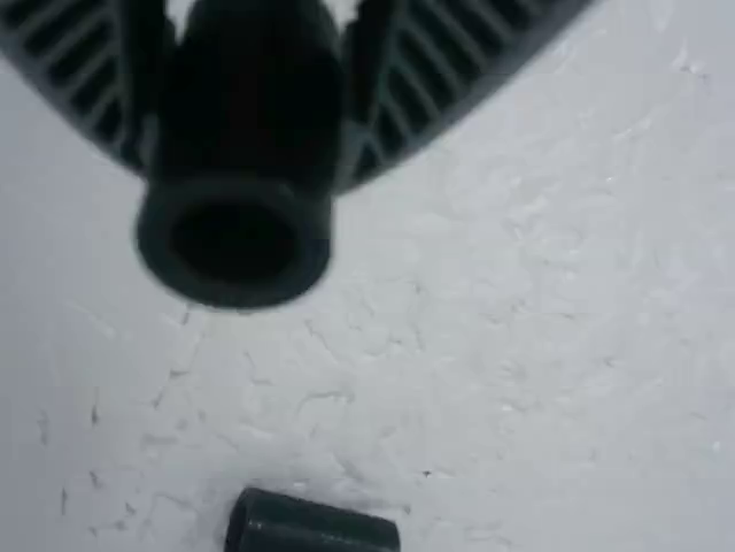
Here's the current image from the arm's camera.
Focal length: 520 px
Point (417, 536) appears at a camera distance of 21 cm.
